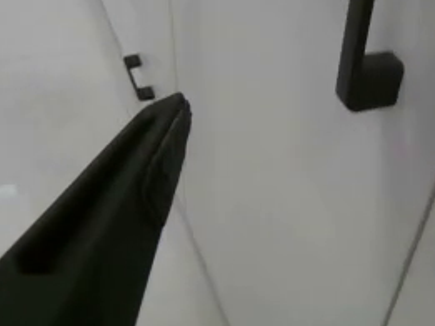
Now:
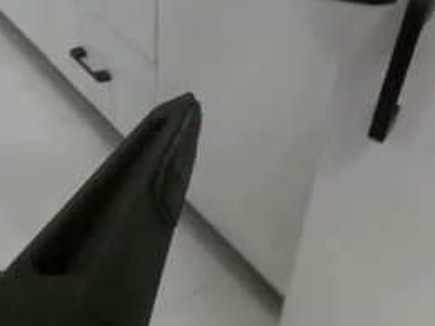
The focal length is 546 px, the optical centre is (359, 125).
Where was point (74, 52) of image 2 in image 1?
[127, 60]
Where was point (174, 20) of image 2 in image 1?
[181, 43]
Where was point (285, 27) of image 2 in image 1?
[258, 90]
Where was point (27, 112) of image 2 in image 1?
[94, 113]
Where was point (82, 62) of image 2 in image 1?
[131, 73]
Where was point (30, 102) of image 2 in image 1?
[102, 102]
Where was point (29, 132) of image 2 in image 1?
[86, 136]
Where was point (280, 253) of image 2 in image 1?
out of view
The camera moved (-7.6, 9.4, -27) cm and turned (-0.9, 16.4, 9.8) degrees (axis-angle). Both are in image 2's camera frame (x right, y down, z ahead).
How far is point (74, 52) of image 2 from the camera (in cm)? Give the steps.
In image 1: (127, 60)
Lens distortion: small
With the camera's turn undone = (127, 60) rotated by (0.9, -16.4, -9.8) degrees = (-101, 101)
Shift in x = -101 - 74 = -175 px
Pixels from centre = -101 - 359 = -460 px
Depth = (focal length * move right - pixels from centre * move ahead) / shift = (546 * (-7.6) - (-460) * (-27)) / (-175) = (-4149.6 - 12420) / (-175) = -16569.6 / (-175) = 94.7 cm
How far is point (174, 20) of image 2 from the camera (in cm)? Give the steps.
In image 1: (181, 43)
Lens distortion: small
With the camera's turn undone = (181, 43) rotated by (0.9, -16.4, -9.8) degrees = (-31, 72)
Shift in x = -31 - 174 = -205 px
Pixels from centre = -31 - 359 = -390 px
Depth = (focal length * move right - pixels from centre * move ahead) / shift = (546 * (-7.6) - (-390) * (-27)) / (-205) = (-4149.6 - 10530) / (-205) = -14679.6 / (-205) = 71.6 cm
